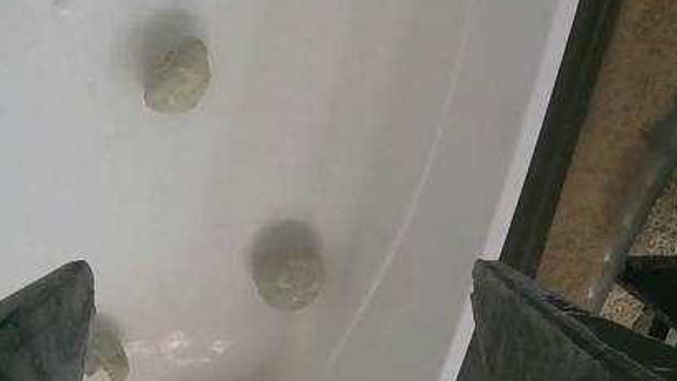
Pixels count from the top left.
Would you say the litter box at (585, 131) is left or right of the gripper?
Right.
I want to know how far the litter box at (585, 131) is from the camera.
28.3 centimeters.
